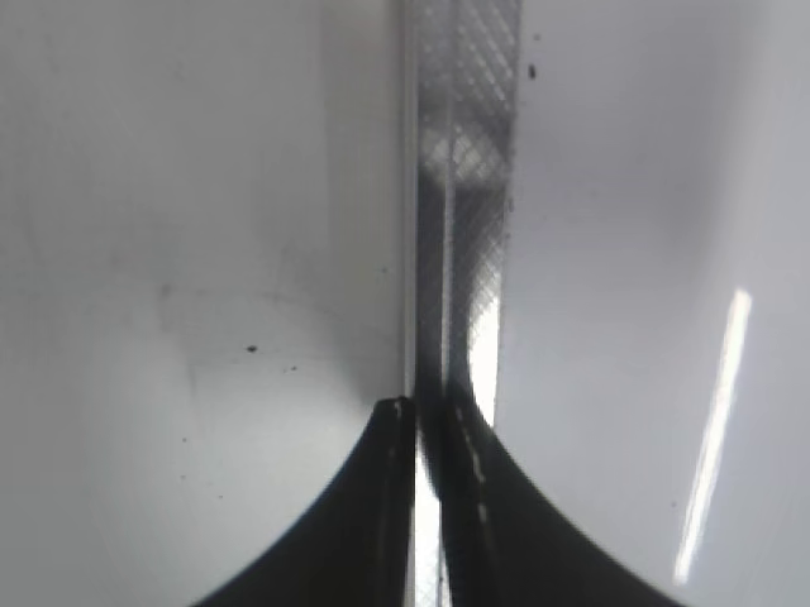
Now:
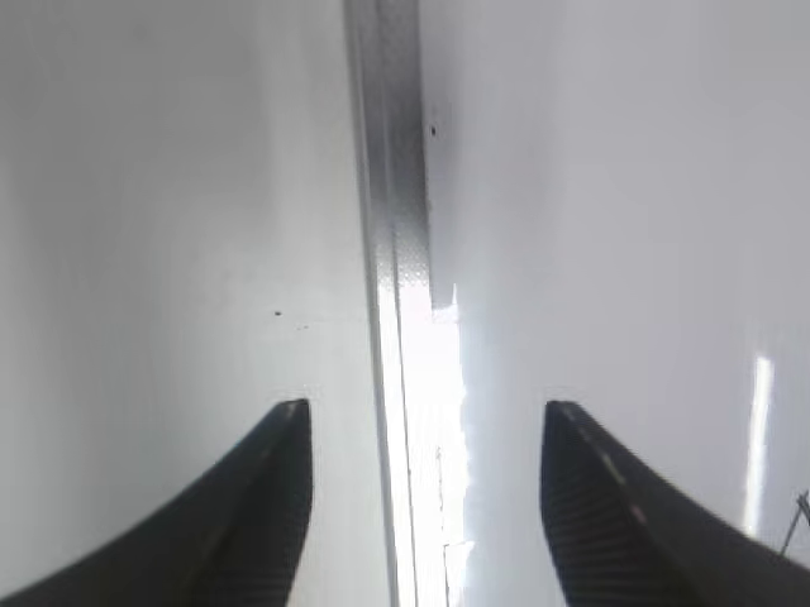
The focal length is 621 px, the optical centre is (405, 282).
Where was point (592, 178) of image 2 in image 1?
[760, 138]
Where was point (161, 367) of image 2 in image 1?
[17, 432]
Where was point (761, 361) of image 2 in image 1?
out of view
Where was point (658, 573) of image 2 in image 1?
on the gripper
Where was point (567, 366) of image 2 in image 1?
[668, 423]
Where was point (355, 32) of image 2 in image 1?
out of view
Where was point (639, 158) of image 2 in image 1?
out of view
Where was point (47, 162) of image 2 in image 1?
out of view
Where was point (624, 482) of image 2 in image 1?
on the gripper
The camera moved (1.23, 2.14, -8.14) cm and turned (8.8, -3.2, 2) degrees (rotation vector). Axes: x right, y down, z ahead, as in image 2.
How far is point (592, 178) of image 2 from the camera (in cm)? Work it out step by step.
Match in image 1: (760, 138)
Lens distortion: small
Without the rotation = (760, 138) rotated by (-8.8, 3.2, -2) degrees = (794, 220)
Shift in x = 794 - 592 = 202 px
Pixels from centre = 794 - 405 = 389 px
Depth = (focal length * move right - pixels from centre * move ahead) / shift = (621 * 1.23 - 389 * (-8.14)) / 202 = (763.83 - (-3166.46)) / 202 = 3930.29 / 202 = 19.5 cm
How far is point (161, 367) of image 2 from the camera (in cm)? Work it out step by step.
Match in image 1: (17, 432)
Lens distortion: small
Without the rotation = (17, 432) rotated by (-8.8, 3.2, -2) degrees = (52, 544)
Shift in y = 544 - 367 = 177 px
Pixels from centre = 544 - 282 = 262 px
Depth = (focal length * move down - pixels from centre * move ahead) / shift = (621 * 2.14 - 262 * (-8.14)) / 177 = (1328.94 - (-2132.68)) / 177 = 3461.62 / 177 = 19.6 cm
